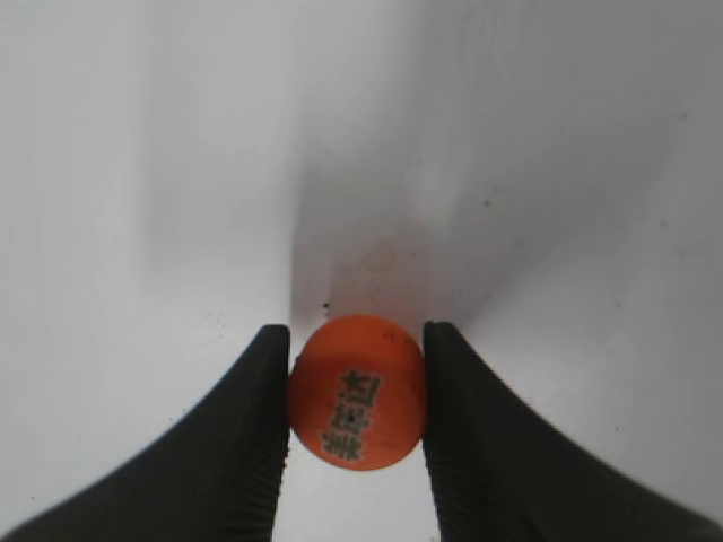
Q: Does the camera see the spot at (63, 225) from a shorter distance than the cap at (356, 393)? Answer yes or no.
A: No.
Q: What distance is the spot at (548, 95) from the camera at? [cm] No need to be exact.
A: 10 cm.
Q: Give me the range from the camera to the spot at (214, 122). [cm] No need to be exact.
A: 11 cm.
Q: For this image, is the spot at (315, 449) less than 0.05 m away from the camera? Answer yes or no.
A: No.
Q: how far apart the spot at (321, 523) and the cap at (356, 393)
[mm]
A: 67 mm.
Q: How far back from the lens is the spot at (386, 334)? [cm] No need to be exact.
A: 11 cm.
